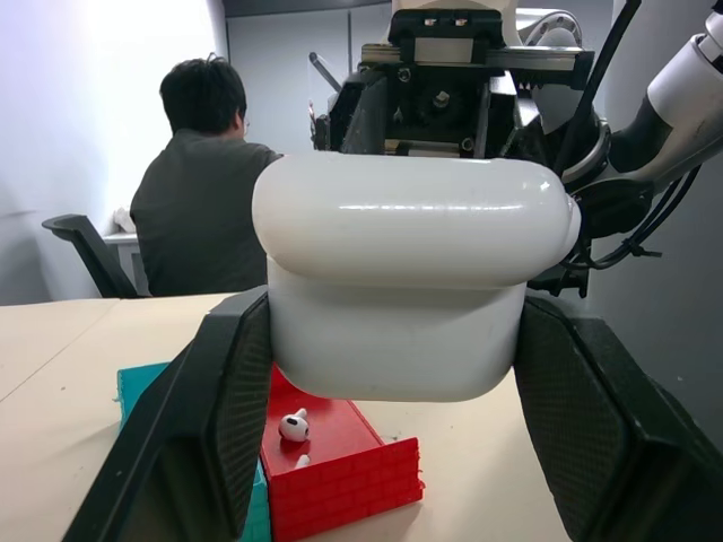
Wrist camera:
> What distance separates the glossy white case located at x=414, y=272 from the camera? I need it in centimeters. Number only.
7.6
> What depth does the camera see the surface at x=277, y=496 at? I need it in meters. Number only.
0.199
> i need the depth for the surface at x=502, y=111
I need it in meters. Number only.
0.137
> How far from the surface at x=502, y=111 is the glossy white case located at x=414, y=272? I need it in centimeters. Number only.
8.7
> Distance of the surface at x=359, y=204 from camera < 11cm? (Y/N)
Y
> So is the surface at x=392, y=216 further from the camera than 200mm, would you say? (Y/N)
N
